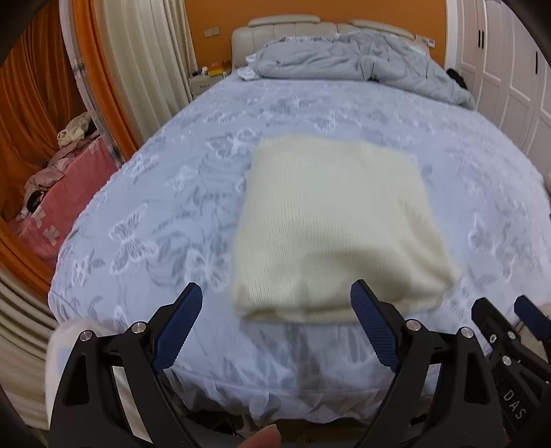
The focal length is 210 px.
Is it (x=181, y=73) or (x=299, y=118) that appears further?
(x=181, y=73)

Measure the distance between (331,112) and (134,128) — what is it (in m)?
1.241

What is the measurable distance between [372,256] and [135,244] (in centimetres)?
32.0

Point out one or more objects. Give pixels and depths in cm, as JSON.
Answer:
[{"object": "folded cream sweater", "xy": [338, 221], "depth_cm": 17.8}]

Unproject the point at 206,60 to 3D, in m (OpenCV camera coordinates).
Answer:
(-0.718, -1.716, 1.643)

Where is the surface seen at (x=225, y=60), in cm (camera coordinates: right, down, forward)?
(-49.6, -164.3, 162.2)

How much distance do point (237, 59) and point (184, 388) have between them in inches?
81.36

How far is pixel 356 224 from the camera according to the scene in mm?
178

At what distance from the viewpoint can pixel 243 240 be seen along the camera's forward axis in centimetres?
19.0

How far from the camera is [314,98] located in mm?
635

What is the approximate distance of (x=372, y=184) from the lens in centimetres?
21.7

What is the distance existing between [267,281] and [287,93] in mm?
762

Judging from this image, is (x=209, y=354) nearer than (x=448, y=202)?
Yes

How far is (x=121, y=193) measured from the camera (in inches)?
14.83

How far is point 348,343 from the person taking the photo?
17.6 centimetres

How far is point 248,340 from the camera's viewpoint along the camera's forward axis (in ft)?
0.618

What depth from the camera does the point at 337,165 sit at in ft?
0.793

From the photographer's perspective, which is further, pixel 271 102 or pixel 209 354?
pixel 271 102
